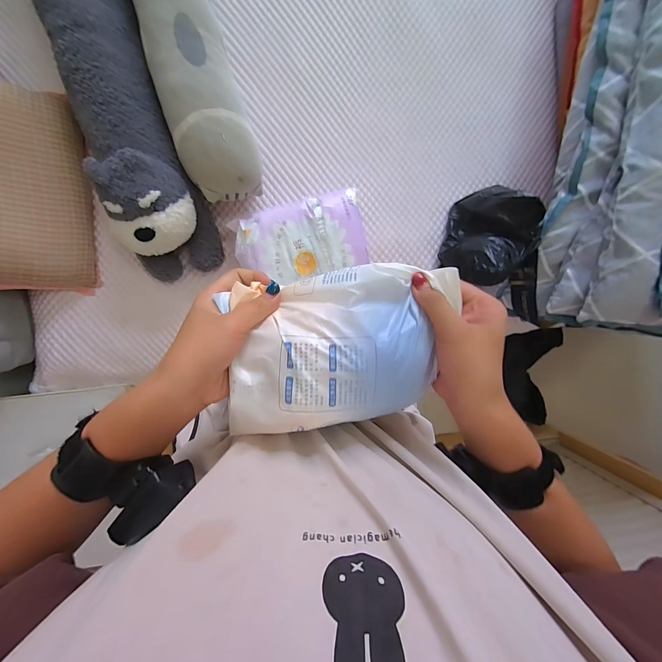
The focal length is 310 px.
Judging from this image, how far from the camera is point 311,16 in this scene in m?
0.790

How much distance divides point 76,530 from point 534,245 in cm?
88.0

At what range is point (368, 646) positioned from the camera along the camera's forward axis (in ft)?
0.446

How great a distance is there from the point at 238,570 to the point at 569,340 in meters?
1.804

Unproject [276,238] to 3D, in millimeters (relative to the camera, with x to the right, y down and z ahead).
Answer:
(-127, -214, 717)

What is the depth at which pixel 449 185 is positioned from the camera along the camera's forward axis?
0.871m

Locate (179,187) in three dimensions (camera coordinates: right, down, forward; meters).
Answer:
(-0.329, -0.312, 0.670)

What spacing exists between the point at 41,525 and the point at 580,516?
0.410 meters

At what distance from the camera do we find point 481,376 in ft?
0.749

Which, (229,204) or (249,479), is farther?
(229,204)

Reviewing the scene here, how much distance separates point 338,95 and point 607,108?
0.601m

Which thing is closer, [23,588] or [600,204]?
[23,588]

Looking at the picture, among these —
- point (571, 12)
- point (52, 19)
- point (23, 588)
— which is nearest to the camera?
point (23, 588)

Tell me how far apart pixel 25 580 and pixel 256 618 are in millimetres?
160

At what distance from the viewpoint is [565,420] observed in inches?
64.14

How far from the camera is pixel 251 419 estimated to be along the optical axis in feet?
0.819

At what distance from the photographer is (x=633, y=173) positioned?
0.580 metres

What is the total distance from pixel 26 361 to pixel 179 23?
2.814 ft

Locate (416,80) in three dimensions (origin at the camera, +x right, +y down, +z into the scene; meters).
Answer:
(0.229, -0.676, 0.831)

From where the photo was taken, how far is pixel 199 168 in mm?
651

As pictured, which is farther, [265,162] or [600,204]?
[265,162]

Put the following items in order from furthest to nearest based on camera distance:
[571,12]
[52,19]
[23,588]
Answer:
1. [571,12]
2. [52,19]
3. [23,588]

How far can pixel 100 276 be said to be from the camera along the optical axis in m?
0.791
